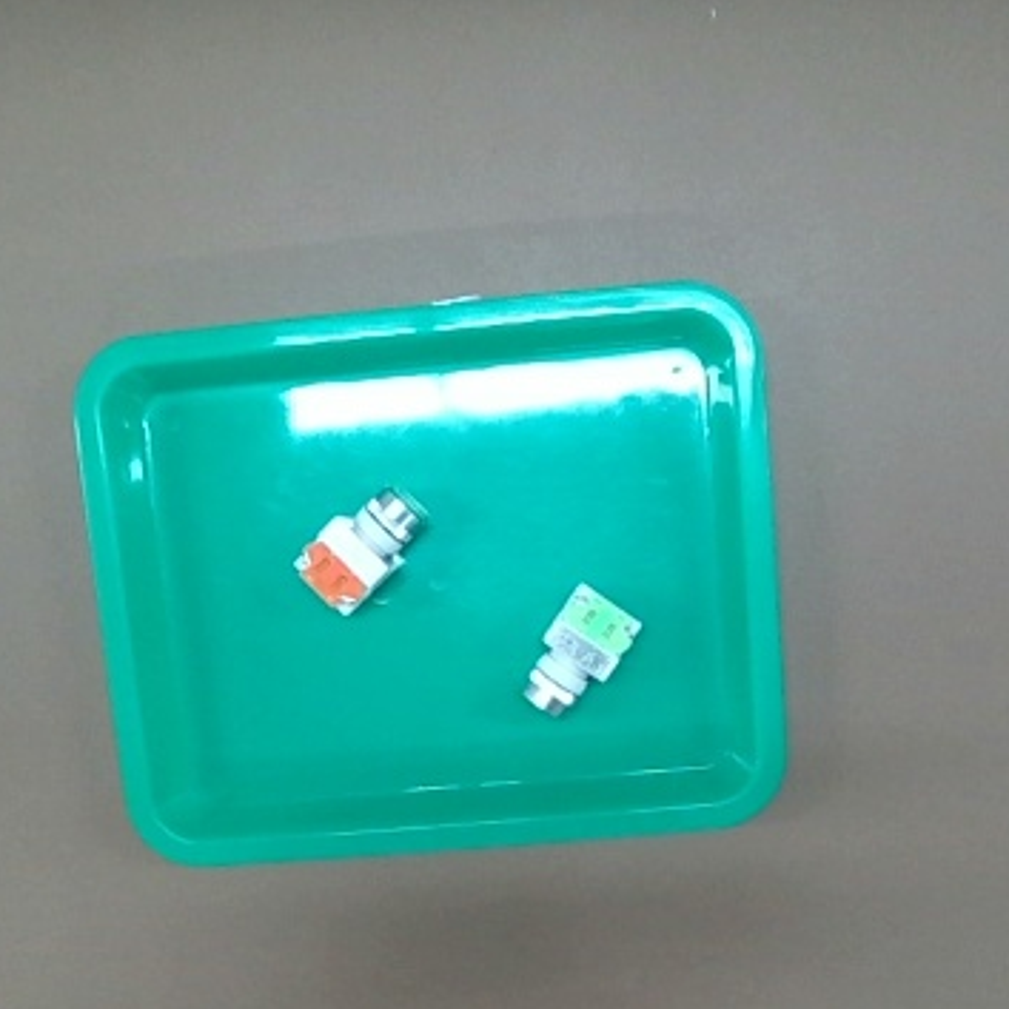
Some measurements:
Query: Is the width of the green tray above 600 mm? Format: JSON
Result: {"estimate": false}
Query: Depth estimate for the green tray, please. Give it in mm. Format: JSON
Result: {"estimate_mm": 571}
